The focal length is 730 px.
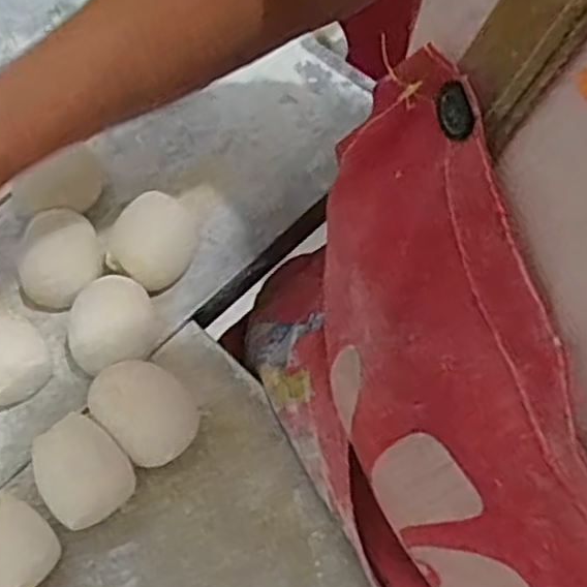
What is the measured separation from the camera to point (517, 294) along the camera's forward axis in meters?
0.253

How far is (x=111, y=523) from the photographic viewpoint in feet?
1.398

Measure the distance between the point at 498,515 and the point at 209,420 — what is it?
205 millimetres

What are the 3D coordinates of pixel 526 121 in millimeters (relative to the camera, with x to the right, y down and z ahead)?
(71, -54, 246)

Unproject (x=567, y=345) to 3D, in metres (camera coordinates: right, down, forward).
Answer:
(0.084, 0.017, 0.245)

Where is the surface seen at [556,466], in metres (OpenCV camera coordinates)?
(0.085, 0.057, 0.257)

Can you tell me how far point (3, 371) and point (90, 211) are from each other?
0.141 metres

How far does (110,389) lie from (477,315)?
0.242 meters

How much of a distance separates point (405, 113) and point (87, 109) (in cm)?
19.0

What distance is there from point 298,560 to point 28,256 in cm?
25.1

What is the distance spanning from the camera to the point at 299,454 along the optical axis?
1.491ft

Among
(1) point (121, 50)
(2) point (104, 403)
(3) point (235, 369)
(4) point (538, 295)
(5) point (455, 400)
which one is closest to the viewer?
(4) point (538, 295)

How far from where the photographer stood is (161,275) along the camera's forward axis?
0.486 metres

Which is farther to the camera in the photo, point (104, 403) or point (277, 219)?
point (277, 219)

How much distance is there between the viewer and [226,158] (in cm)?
54.5

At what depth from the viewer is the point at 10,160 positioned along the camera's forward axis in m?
0.375

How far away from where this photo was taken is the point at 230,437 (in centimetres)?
45.9

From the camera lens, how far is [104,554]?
419 mm

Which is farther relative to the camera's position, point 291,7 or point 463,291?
point 291,7

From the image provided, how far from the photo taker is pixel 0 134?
36.6cm

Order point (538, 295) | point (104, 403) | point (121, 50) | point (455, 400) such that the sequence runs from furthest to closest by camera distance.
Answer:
point (104, 403) > point (121, 50) > point (455, 400) > point (538, 295)

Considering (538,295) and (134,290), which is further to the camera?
(134,290)

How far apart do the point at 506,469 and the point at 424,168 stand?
0.372ft
